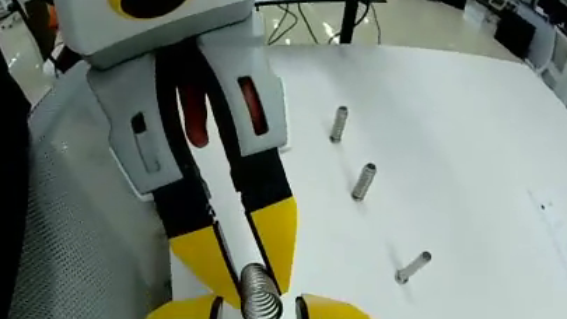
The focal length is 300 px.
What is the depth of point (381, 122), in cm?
43.7
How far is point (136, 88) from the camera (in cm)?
12.1
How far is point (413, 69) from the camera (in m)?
0.556
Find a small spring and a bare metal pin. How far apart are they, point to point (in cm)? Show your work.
Small spring: at (261, 300), depth ~ 12.0 cm
Bare metal pin: at (406, 272), depth ~ 26.3 cm
Offset in the image plane ~ 16.3 cm
Depth offset = 26.3 - 12.0 = 14.3 cm
Total distance = sqrt(offset in the image plane**2 + depth offset**2) = sqrt(16.3**2 + 14.3**2) = 21.7 cm
